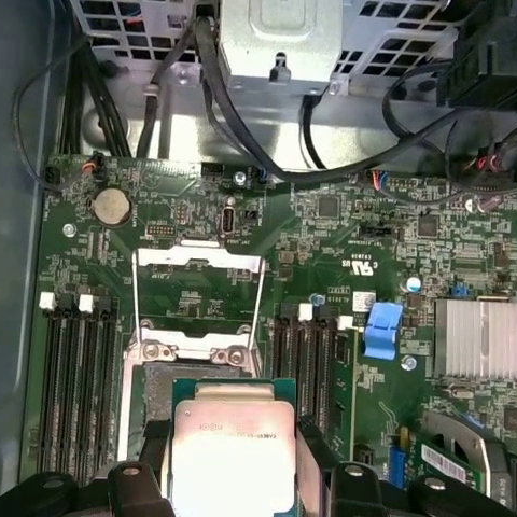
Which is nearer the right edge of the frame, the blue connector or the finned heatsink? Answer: the finned heatsink
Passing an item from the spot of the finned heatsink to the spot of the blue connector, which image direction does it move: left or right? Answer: left
